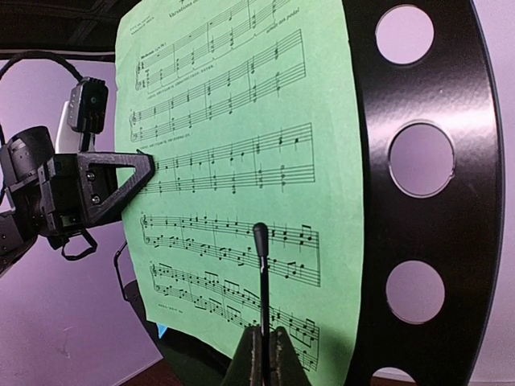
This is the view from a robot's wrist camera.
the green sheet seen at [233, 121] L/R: left
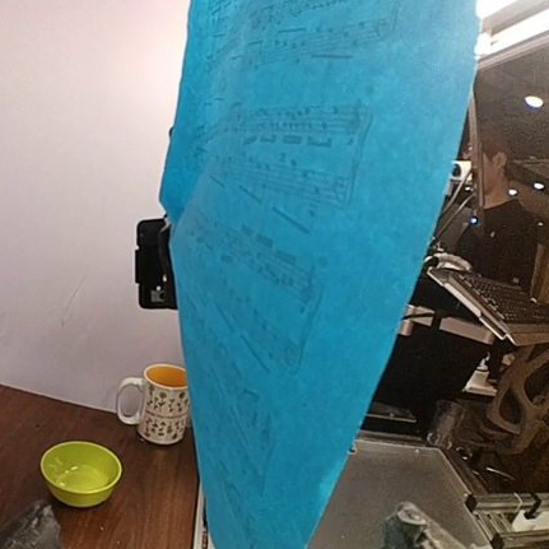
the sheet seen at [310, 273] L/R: right
